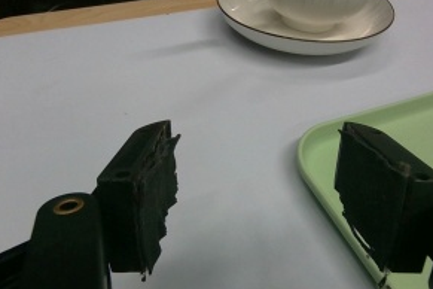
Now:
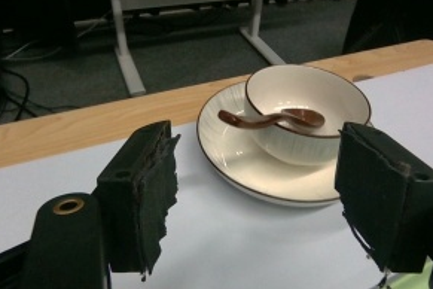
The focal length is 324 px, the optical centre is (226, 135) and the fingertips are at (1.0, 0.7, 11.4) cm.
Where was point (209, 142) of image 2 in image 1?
[227, 11]
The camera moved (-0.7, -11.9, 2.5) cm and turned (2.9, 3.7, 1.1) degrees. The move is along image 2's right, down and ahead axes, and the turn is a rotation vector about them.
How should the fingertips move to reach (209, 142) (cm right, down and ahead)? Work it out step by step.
Same point in image 1: (227, 11)
Lens distortion: small
Without the rotation = (227, 11) rotated by (-2.9, -3.7, -1.1) degrees = (204, 29)
Shift in y = 29 − 142 = -113 px
Pixels from centre = 29 − 135 = -106 px
Depth = (focal length × move down − pixels from centre × move ahead) ÷ shift = (324 × (-11.9) − (-106) × 2.5) ÷ (-113) = (-3855.6 − (-265)) ÷ (-113) = -3590.6 ÷ (-113) = 31.8 cm
Right of the camera = (x − centre x) × depth ÷ focal length = (209 − 226) × 31.8 ÷ 324 = -1.7 cm
Down from the camera = (y − centre y) × depth ÷ focal length = (142 − 135) × 31.8 ÷ 324 = 0.7 cm
From the fingertips = (right, down, depth) − fingertips = (-1.7, 0.7, 31.8) − (1.0, 0.7, 11.4) = (-2.7, 0.0, 20.4) cm
Would the fingertips close on that exact spot? no
